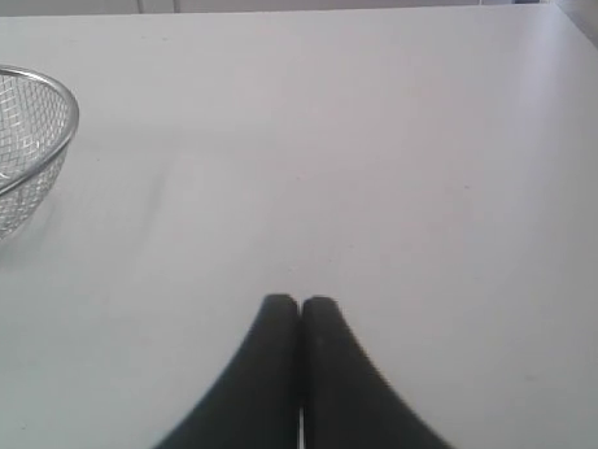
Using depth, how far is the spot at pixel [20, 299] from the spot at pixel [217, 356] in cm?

12.3

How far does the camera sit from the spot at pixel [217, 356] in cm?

33.0

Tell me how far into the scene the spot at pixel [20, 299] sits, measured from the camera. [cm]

36.5

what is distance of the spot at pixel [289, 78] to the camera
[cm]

57.1

